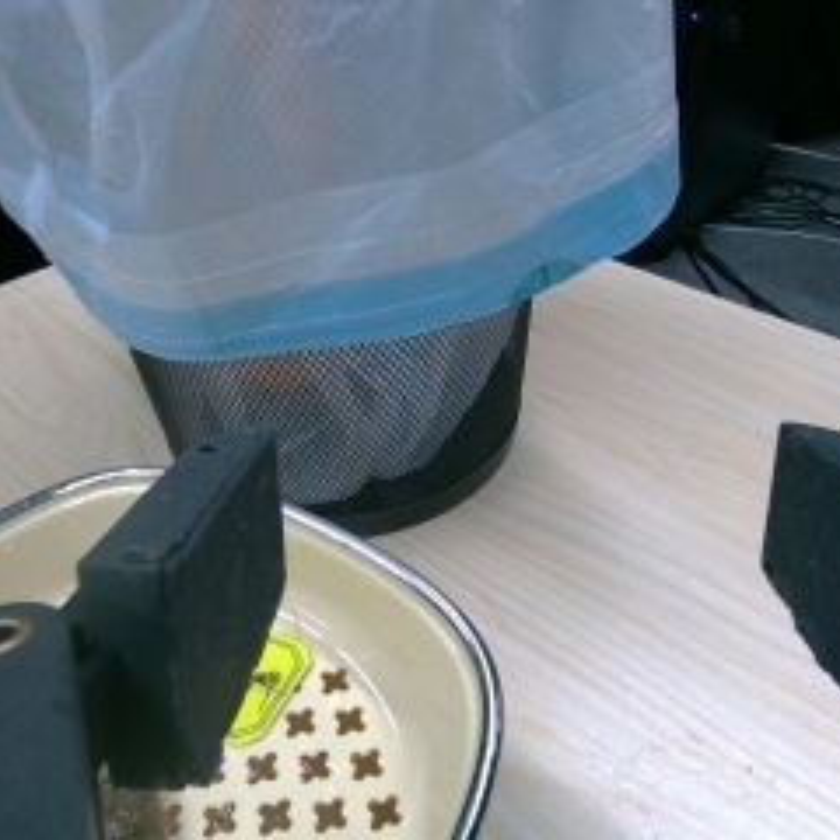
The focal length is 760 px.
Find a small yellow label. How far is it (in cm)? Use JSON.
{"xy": [285, 659], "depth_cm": 18.3}
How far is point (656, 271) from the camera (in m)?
1.856
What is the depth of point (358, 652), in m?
0.181
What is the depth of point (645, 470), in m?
0.387
